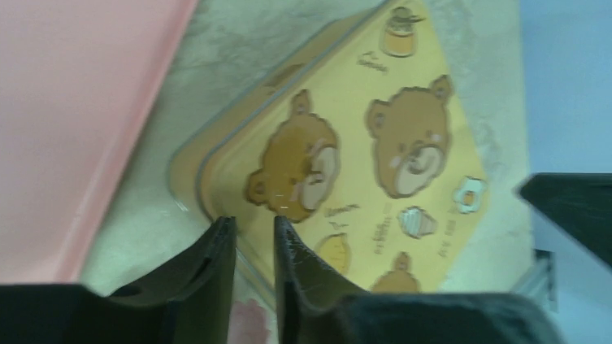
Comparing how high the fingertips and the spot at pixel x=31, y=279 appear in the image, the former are higher.
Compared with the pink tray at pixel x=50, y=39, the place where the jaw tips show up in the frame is lower.
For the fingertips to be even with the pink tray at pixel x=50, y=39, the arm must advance 6.9 cm.
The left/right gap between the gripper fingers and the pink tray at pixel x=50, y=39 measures 9.5 cm to the left.
